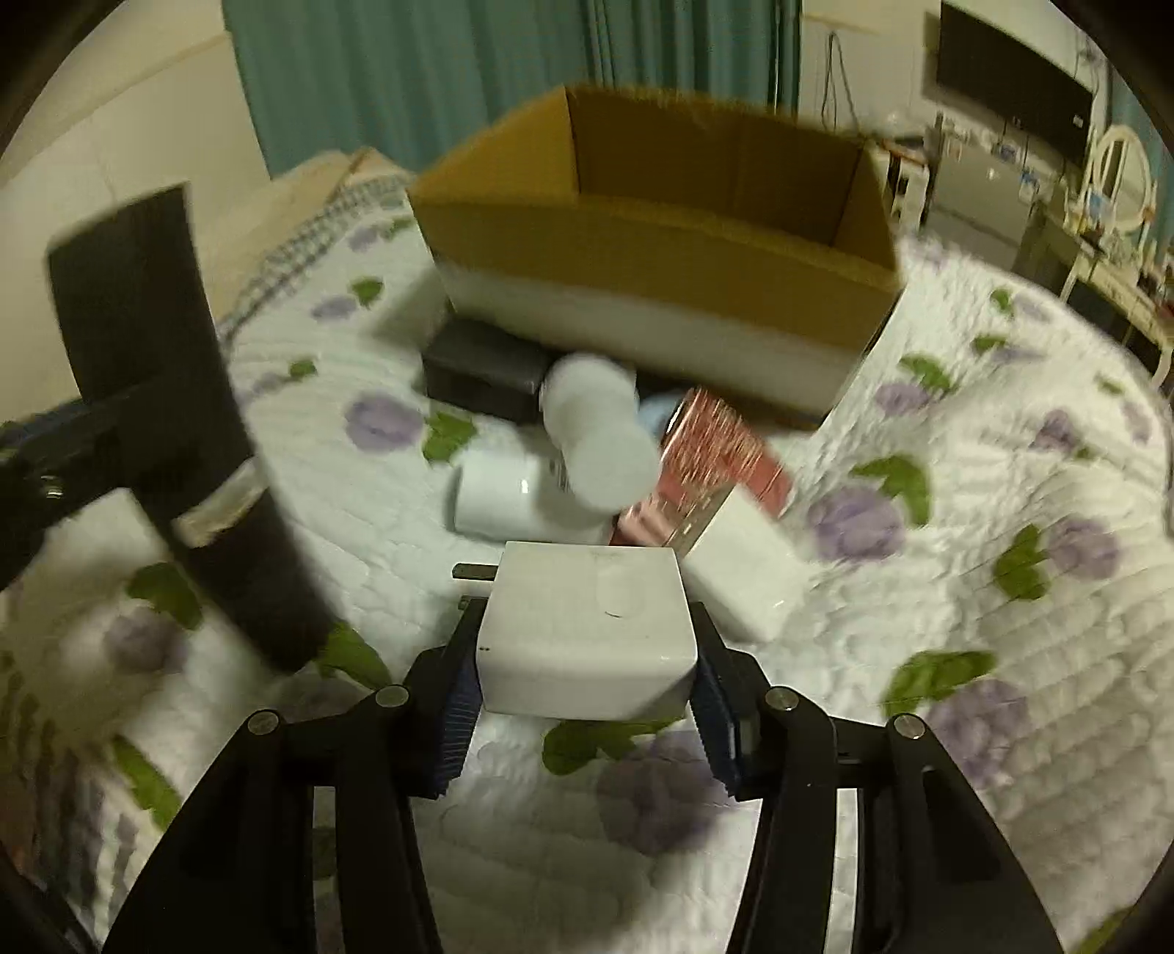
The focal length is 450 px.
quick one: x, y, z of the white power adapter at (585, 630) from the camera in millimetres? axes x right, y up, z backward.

(0, -31, -99)

